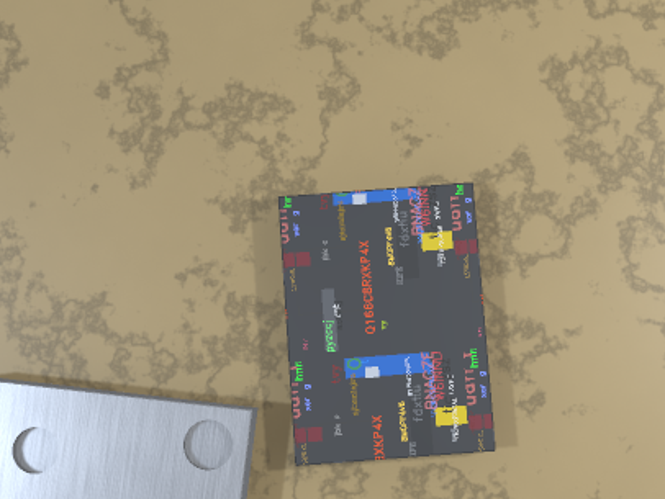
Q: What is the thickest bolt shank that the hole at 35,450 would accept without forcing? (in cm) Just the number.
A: 2.1
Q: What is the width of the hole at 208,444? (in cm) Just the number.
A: 2.2
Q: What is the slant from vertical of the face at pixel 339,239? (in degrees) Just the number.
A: 90
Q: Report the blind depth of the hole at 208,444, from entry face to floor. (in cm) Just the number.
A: 0.4
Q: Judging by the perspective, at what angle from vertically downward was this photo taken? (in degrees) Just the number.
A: 6
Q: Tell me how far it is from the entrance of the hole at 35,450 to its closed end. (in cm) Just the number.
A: 0.5
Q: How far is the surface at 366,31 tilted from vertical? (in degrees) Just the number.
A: 90
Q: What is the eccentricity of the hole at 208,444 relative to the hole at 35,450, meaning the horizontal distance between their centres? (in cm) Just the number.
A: 7.7
